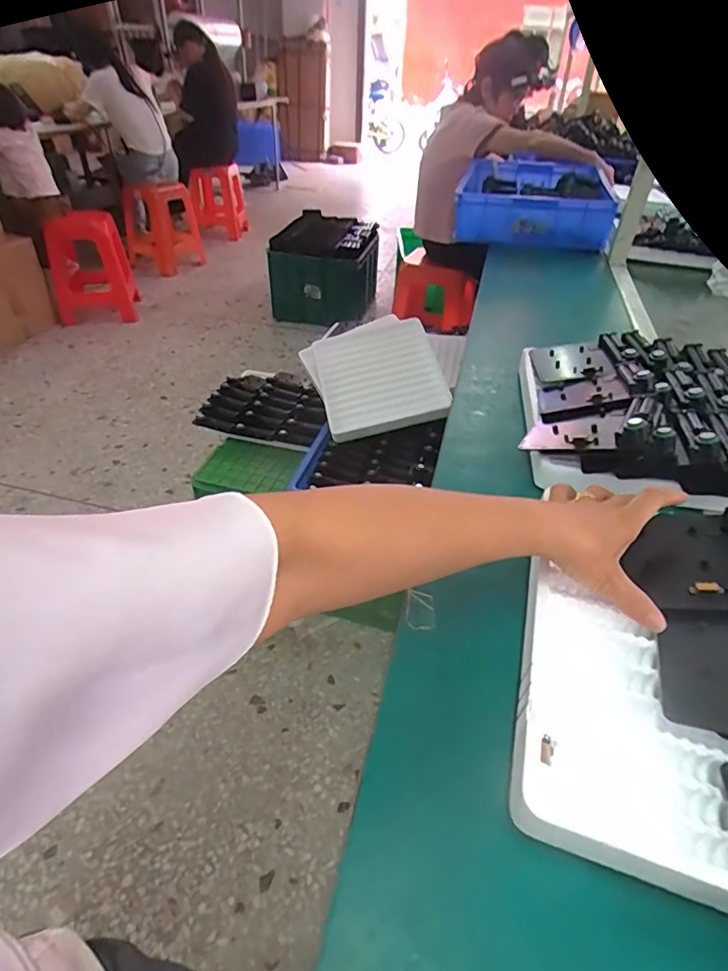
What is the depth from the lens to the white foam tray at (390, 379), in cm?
122.7
